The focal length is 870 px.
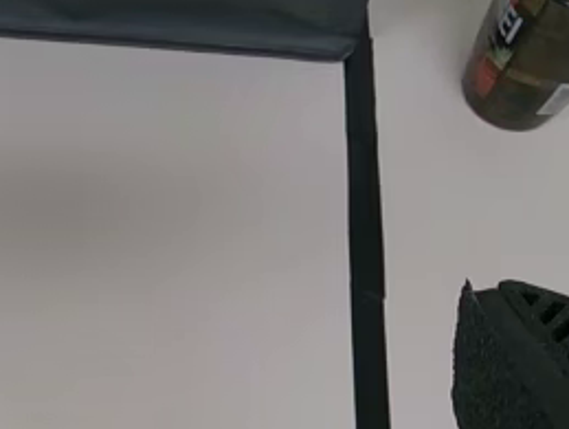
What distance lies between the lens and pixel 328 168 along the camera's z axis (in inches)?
20.17

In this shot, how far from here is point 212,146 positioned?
0.509 m

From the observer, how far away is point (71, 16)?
524 mm

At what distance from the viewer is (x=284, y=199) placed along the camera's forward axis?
49.9 centimetres

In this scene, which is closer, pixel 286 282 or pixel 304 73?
pixel 286 282

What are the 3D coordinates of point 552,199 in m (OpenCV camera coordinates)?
(0.157, -0.009, 0.522)

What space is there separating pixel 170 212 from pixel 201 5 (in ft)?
0.418

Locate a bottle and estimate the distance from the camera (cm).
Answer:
(567, 3), 44.8 cm

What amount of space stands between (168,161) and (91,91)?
0.220 feet

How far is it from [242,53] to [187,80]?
0.131ft

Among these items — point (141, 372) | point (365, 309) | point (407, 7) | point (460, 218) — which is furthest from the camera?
point (407, 7)

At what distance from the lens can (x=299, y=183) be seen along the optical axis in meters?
0.505

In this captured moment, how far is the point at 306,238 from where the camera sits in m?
0.489

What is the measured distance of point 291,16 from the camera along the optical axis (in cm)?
52.5

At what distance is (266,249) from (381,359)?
0.284 feet

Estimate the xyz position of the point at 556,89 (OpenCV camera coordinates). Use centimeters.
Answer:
(15.2, -7.0, 49.8)

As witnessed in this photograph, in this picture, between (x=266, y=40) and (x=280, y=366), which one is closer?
(x=280, y=366)

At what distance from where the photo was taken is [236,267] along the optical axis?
18.67 inches
